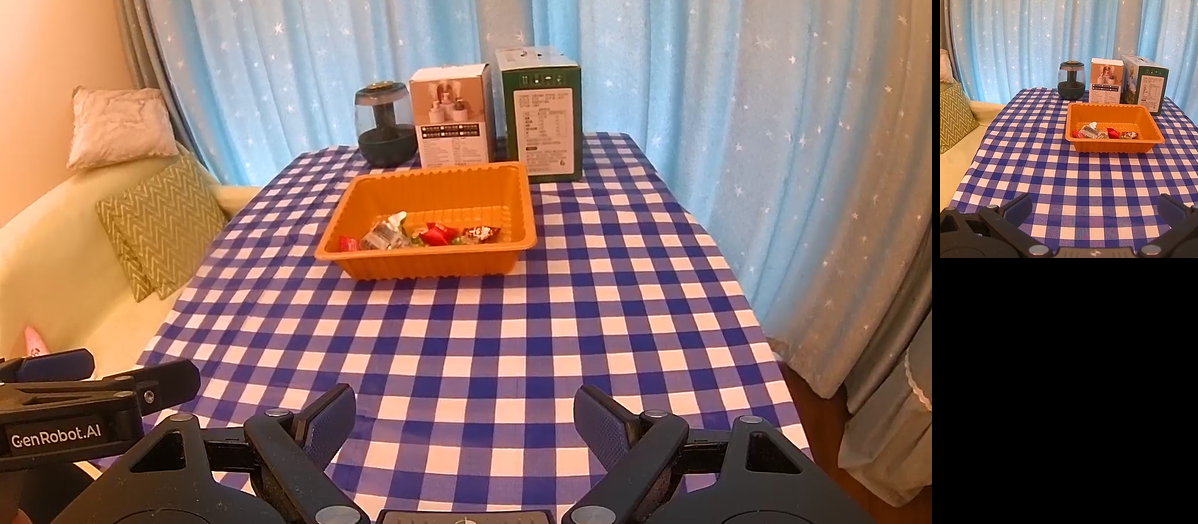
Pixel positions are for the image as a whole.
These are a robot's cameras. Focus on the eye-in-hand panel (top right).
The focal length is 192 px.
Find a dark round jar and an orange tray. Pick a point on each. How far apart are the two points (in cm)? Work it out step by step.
Dark round jar: at (1071, 80), depth ≈ 81.9 cm
Orange tray: at (1114, 146), depth ≈ 53.0 cm
Gap in the image plane ≈ 33.9 cm
Depth gap = 81.9 - 53.0 = 28.9 cm
Distance = sqrt(gap in the image plane^2 + depth gap^2) = sqrt(33.9^2 + 28.9^2) = 44.5 cm
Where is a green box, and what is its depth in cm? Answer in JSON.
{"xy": [1145, 85], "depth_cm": 68.8}
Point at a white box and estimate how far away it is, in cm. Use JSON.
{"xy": [1106, 81], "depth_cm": 76.0}
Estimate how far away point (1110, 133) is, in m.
0.576
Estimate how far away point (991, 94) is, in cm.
128.5
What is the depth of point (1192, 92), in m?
0.976
